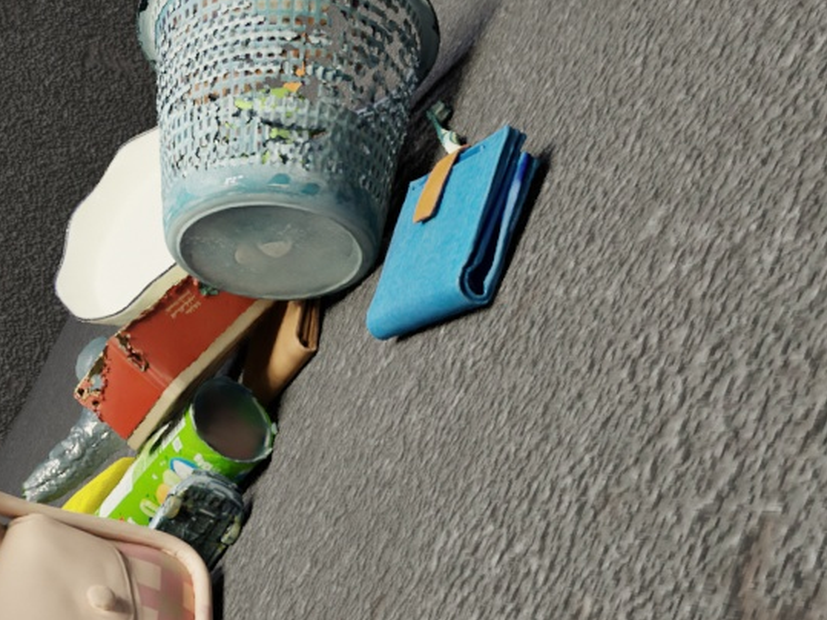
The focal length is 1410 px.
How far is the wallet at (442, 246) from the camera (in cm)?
80.7
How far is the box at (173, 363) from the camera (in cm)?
105.2
